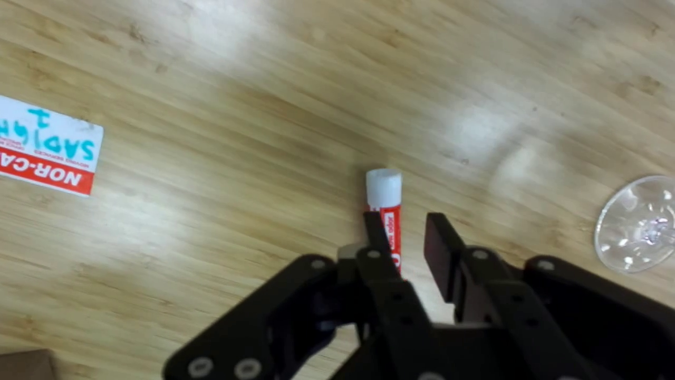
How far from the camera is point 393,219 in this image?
0.207 meters

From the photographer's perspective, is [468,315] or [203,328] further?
[203,328]

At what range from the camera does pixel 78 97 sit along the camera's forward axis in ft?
0.595

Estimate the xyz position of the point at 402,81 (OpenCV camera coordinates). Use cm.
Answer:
(3.3, -5.7, 19.9)

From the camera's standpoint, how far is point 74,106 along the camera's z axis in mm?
182

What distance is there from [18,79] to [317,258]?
0.165 meters

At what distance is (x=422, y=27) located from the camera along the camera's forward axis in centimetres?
19.3

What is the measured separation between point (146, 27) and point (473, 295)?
0.578 ft

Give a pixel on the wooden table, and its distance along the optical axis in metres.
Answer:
[211, 106], 0.191 metres

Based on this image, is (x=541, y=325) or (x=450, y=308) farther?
(x=450, y=308)

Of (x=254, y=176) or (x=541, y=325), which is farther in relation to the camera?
(x=254, y=176)

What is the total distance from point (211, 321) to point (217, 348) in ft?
0.513

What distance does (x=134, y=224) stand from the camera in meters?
0.204

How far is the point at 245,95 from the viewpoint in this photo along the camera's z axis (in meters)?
0.191

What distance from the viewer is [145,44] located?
0.584 ft

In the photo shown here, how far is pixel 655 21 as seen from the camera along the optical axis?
20.8cm

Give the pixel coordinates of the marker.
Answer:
(384, 188)

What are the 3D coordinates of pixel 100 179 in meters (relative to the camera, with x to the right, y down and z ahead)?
(-0.119, -0.006, 0.194)

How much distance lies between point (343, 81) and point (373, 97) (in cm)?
1.8
